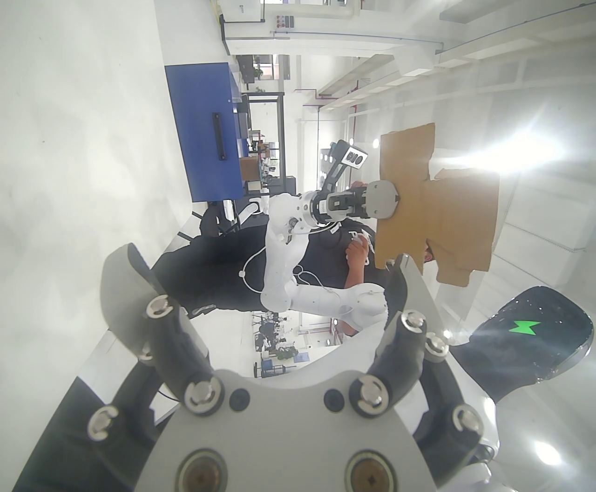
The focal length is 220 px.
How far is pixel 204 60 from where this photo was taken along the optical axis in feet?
11.463

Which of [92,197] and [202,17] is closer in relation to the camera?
[92,197]

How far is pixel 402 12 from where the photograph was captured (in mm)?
4279

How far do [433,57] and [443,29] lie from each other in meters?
0.531

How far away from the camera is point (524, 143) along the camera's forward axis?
10.981 ft

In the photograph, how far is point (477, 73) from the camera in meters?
3.876

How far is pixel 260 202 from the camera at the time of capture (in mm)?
3537

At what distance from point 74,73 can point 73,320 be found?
0.296 meters

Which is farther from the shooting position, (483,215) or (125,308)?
(483,215)

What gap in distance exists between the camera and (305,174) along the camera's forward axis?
768.2 centimetres

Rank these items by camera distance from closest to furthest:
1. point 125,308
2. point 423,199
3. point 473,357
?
point 125,308 → point 423,199 → point 473,357

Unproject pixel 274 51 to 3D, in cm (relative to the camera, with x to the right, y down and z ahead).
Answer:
(-37.4, -462.3, 509.0)

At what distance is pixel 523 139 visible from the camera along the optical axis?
336.0cm

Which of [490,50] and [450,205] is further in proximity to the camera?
[490,50]

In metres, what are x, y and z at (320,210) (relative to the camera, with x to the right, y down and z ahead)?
(0.058, -0.067, 0.424)

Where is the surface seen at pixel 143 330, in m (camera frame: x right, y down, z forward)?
(-0.050, 0.029, 0.075)

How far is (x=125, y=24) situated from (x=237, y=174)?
44.5cm

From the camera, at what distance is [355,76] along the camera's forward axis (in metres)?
6.406

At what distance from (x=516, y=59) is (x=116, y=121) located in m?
5.761

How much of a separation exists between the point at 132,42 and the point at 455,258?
25.61 inches

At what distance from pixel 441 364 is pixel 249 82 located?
8.258m

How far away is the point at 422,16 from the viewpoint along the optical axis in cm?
411.8

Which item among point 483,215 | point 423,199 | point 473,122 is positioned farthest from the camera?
point 473,122
